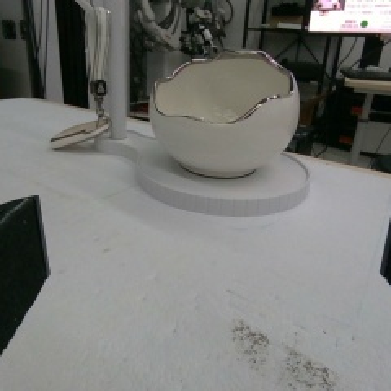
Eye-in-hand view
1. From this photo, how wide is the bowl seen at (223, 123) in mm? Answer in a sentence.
I'd say 123 mm.
